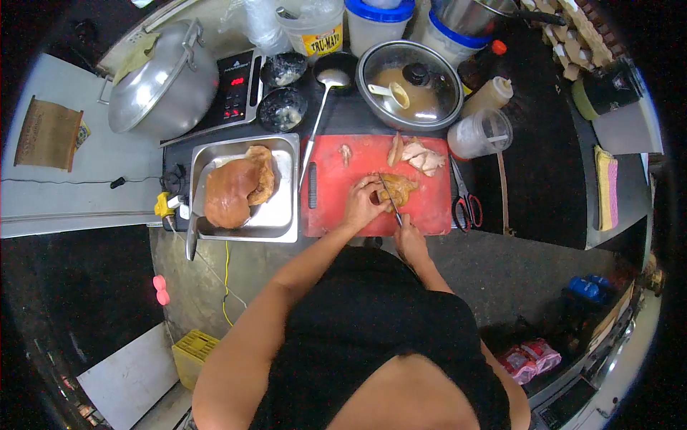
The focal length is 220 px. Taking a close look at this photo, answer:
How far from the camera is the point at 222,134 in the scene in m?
0.52

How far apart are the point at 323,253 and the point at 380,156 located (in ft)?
0.96

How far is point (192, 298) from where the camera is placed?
1430 mm

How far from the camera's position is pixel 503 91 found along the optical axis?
30.3 centimetres

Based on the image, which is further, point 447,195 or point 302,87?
point 447,195

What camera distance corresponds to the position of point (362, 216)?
46.6 cm

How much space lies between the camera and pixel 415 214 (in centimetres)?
53.8

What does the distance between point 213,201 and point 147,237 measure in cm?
165.7

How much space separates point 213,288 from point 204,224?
3.740ft

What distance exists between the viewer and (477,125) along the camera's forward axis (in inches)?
14.50

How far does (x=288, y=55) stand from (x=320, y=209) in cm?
47.1

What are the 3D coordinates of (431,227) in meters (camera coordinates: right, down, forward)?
(0.248, 0.017, 0.539)

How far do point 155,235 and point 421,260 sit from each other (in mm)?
1999

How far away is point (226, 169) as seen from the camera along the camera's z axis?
476 millimetres

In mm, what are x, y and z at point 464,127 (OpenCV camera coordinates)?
(298, -217, 414)

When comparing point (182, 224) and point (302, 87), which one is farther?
point (182, 224)

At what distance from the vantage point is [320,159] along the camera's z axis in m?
0.54

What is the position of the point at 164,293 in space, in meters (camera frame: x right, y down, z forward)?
(-1.529, 0.638, 1.424)

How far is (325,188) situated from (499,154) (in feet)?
1.55

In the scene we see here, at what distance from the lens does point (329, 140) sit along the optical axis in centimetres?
53.8
